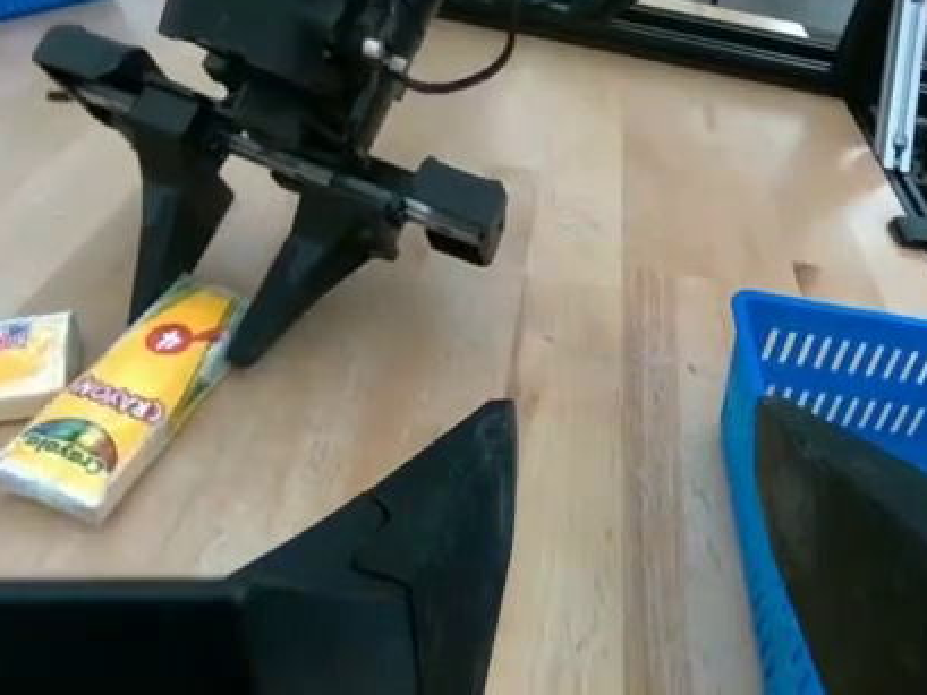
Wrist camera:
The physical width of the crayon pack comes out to 0.035 m.
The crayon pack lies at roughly 0.229 m from the camera.
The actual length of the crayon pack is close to 0.086 m.
